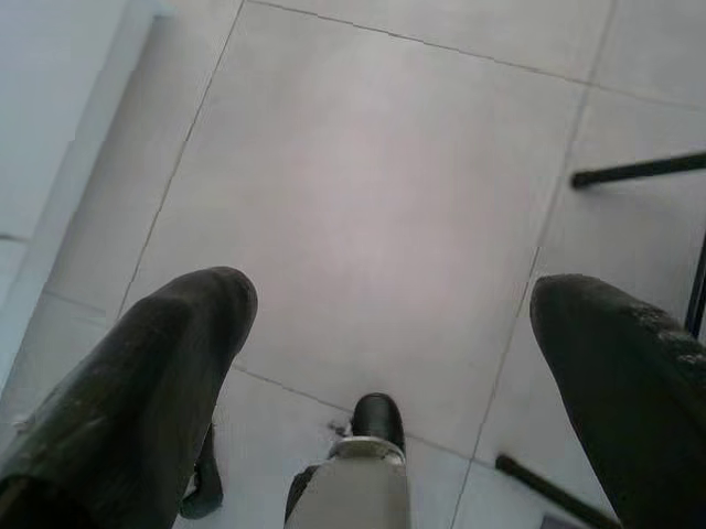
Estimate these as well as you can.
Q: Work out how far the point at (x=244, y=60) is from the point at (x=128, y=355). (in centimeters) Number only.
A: 74.0
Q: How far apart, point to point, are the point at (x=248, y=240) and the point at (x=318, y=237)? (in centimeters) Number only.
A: 10.7
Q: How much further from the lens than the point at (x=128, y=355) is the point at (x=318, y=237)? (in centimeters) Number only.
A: 60.2
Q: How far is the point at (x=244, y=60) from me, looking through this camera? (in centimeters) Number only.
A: 70.8
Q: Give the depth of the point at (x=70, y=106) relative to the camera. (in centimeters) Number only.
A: 64.9
